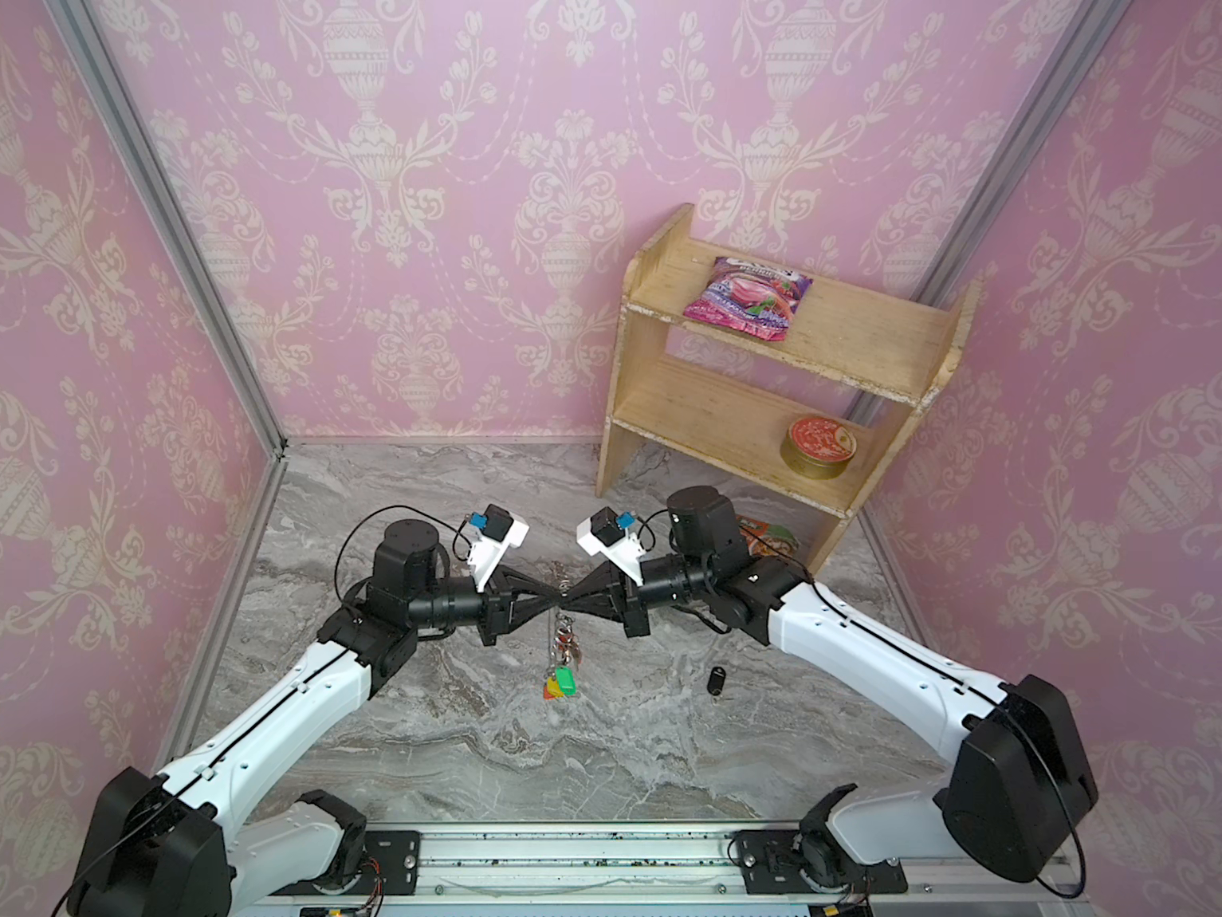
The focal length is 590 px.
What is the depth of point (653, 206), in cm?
89.2
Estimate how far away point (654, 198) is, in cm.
88.8
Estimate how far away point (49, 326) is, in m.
0.70
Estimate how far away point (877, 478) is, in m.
0.78
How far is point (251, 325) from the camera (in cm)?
106.8
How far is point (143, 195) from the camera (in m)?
0.85
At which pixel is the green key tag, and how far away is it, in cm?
(566, 683), 72.9 cm
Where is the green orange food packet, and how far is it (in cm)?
(768, 539), 105.4 cm
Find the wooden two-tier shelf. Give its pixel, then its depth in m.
(905, 343), 0.750 m
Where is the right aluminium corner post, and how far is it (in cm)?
(950, 265), 93.4 cm
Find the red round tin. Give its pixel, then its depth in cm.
(813, 447), 87.6 cm
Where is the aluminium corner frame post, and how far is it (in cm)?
(166, 193), 86.6 cm
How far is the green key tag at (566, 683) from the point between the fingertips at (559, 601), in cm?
10.2
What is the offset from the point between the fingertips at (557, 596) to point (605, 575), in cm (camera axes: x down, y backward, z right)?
-3.0, 3.4, 5.4
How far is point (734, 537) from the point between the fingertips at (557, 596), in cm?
21.9
